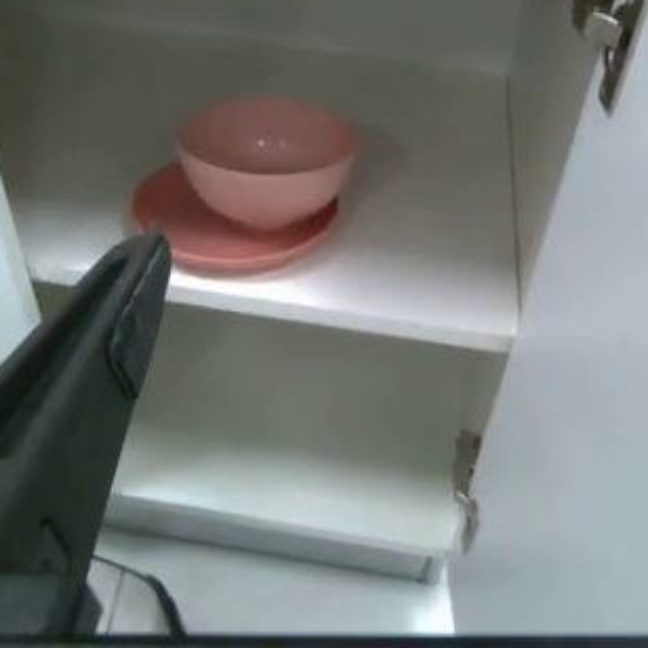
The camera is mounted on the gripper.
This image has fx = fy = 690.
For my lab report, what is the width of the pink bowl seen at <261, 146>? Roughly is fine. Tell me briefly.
I'd say 0.14 m.

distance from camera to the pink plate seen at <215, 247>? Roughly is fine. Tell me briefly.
Depth: 0.52 m.

